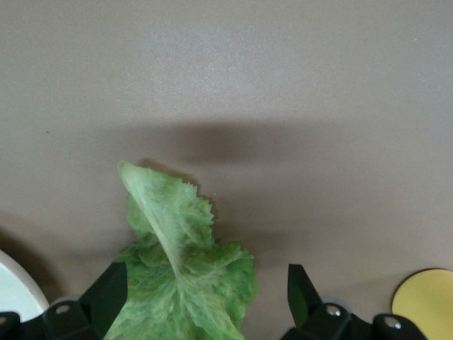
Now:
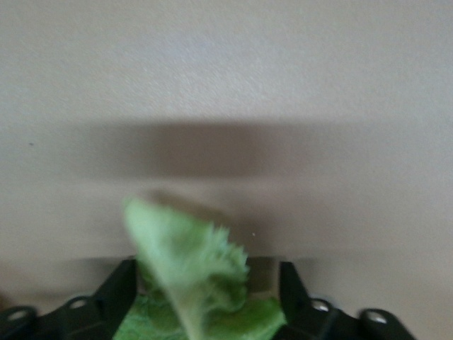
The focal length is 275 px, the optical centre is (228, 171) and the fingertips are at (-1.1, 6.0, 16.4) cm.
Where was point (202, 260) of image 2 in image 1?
[177, 206]
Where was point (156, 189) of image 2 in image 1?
[144, 159]
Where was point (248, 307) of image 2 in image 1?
[217, 248]
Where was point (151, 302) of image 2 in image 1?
[142, 246]
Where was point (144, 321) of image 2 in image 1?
[138, 262]
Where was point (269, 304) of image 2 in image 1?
[232, 246]
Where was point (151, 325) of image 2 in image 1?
[143, 262]
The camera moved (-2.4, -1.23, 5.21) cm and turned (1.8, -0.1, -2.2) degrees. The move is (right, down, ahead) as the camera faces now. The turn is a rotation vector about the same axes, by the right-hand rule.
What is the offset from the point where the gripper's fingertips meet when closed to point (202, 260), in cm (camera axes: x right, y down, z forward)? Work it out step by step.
Same point in image 1: (177, 206)
Lens distortion: small
Without the rotation = (177, 206) rotated by (-1.8, 0.1, 2.2) degrees = (176, 213)
Disparity in y = 213 − 260 = -47 px
Pixels from centre = 213 − 171 = 42 px
Depth = (focal length × move down − pixels from centre × move ahead) / disparity = (275 × (-1.23) − 42 × 5.21) / (-47) = (-338.25 − 218.82) / (-47) = -557.07 / (-47) = 11.9 cm
Right of the camera = (x − centre x) × depth / focal length = (202 − 228) × 11.9 / 275 = -1.1 cm
Down from the camera = (y − centre y) × depth / focal length = (260 − 171) × 11.9 / 275 = 3.9 cm
From the fingertips = (right, down, depth) − fingertips = (-1.1, 3.9, 11.9) − (-1.1, 6.0, 16.4) = (0.0, -2.1, -4.5) cm
Is that point where the fingertips would close? no
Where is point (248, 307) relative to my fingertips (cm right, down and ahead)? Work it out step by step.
Same point in image 1: (217, 248)
Lens distortion: small
Without the rotation = (217, 248) rotated by (-1.8, 0.1, 2.2) degrees = (214, 257)
Disparity in y = 257 − 307 = -50 px
Pixels from centre = 257 − 171 = 86 px
Depth = (focal length × move down − pixels from centre × move ahead) / disparity = (275 × (-1.23) − 86 × 5.21) / (-50) = (-338.25 − 448.06) / (-50) = -786.31 / (-50) = 15.7 cm
Right of the camera = (x − centre x) × depth / focal length = (248 − 228) × 15.7 / 275 = 1.1 cm
Down from the camera = (y − centre y) × depth / focal length = (307 − 171) × 15.7 / 275 = 7.8 cm
From the fingertips = (right, down, depth) − fingertips = (1.1, 7.8, 15.7) − (-1.1, 6.0, 16.4) = (2.2, 1.8, -0.7) cm
Is that point where the fingertips would close? maybe
